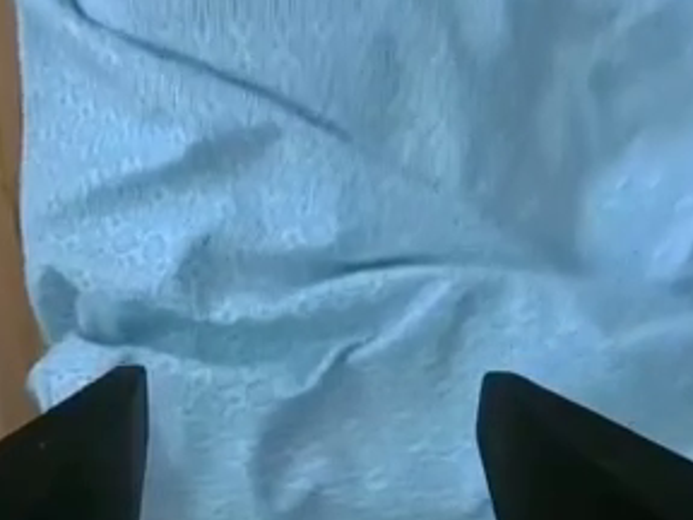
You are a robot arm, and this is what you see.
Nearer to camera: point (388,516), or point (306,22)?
Point (306,22).
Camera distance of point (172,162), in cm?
21.7 centimeters.
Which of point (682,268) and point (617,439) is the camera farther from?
Point (682,268).
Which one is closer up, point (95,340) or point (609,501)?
Point (609,501).
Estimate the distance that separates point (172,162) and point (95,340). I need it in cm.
5.7 centimeters.
